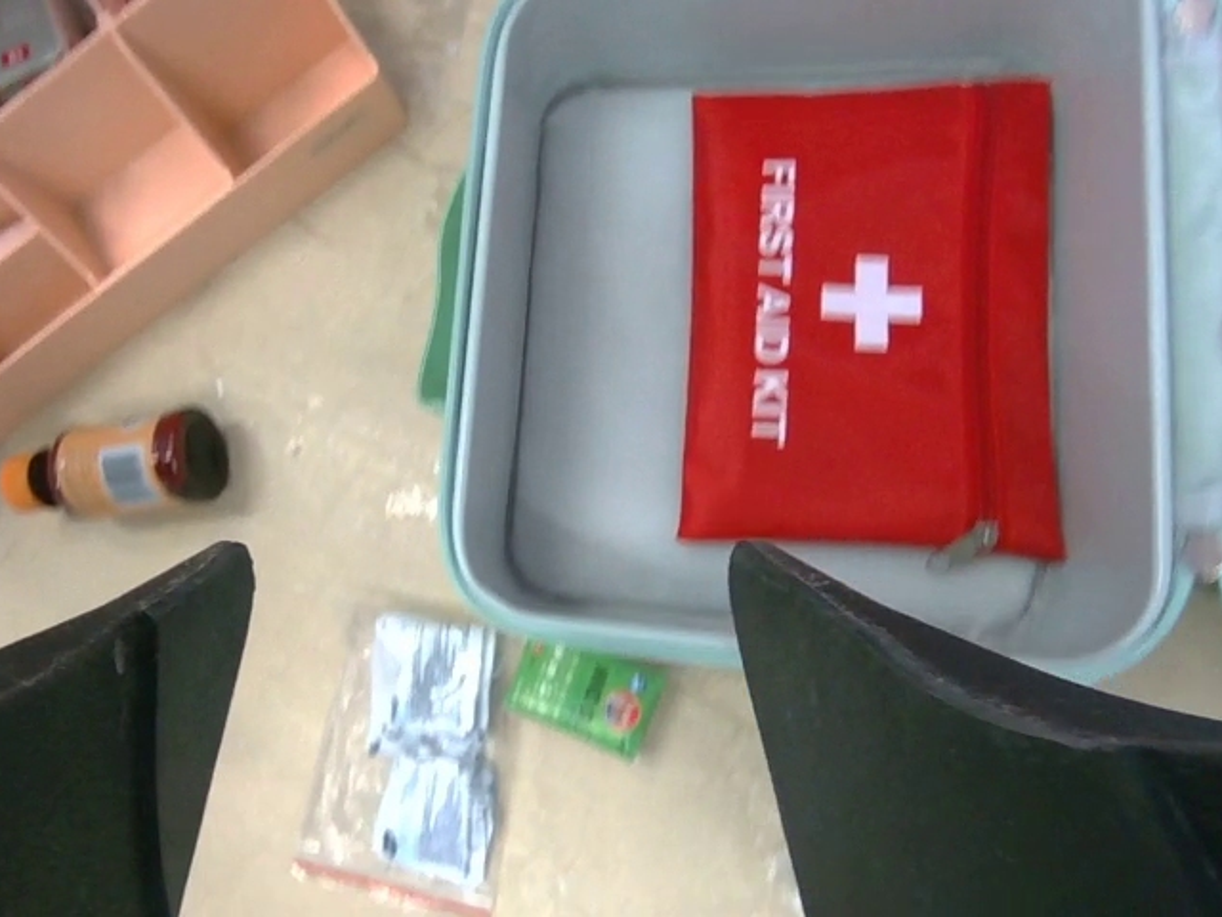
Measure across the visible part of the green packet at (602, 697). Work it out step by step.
Real size ≈ 5.5 cm
Edges: (520, 667), (652, 716)
Size in the image = √((652 - 520)² + (716 - 667)²) = 141 px
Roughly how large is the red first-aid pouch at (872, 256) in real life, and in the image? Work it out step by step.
Real size ≈ 18.0 cm
Edges: (872, 92), (872, 541)
Size in the image = 541 - 92 = 449 px
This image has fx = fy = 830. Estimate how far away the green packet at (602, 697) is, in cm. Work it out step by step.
Depth = focal length · real size / size in the image = 830 · 5.5 / 141 = 32.4 cm
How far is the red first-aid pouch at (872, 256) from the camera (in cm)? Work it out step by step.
Depth = focal length · real size / size in the image = 830 · 18.0 / 449 = 33.3 cm
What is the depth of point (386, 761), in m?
0.36
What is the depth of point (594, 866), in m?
0.33
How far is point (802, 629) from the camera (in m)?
0.12
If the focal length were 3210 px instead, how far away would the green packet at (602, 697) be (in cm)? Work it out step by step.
Depth = focal length · real size / size in the image = 3210 · 5.5 / 141 = 125.2 cm
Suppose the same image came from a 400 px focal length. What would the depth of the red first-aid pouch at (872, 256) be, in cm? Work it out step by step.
Depth = focal length · real size / size in the image = 400 · 18.0 / 449 = 16.0 cm
